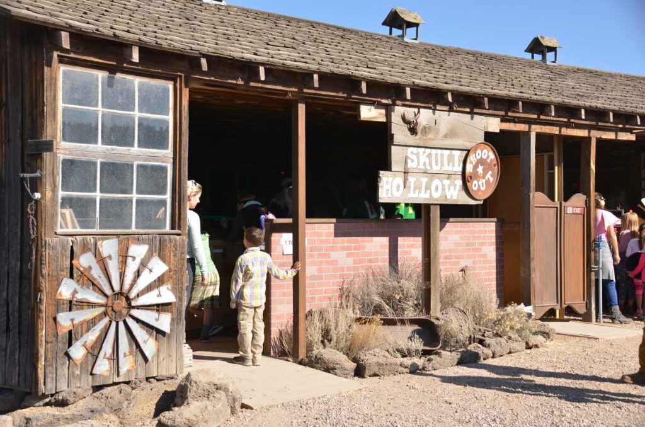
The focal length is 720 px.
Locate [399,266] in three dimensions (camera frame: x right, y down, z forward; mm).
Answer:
(974, 672, 9031)

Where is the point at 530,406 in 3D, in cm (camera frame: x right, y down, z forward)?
(181, 168, 623)

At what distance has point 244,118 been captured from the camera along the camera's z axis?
34.5ft

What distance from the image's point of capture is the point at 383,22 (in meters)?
13.7

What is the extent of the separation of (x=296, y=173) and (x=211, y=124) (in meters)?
4.19

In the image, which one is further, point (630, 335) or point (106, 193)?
point (630, 335)

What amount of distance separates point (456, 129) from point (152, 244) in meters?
4.38

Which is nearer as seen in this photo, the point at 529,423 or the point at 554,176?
the point at 529,423

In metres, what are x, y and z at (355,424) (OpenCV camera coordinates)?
(0.26, 1.67, 5.66)

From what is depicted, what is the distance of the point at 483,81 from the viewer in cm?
991

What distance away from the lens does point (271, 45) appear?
25.6 ft

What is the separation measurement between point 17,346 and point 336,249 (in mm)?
3778

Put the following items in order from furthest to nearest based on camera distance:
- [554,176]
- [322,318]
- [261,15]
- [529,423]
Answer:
[554,176] > [261,15] > [322,318] > [529,423]

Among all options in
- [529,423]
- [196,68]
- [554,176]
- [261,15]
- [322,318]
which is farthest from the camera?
[554,176]

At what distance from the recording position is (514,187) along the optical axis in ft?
36.3

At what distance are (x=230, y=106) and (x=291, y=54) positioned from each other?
1812 millimetres

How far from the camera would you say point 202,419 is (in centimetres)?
555

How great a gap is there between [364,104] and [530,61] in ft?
21.6

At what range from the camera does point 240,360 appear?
23.8 feet

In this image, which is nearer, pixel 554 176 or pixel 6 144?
pixel 6 144

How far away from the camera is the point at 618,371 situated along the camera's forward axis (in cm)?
768

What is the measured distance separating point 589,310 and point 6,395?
8.28 meters

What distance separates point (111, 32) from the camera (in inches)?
234
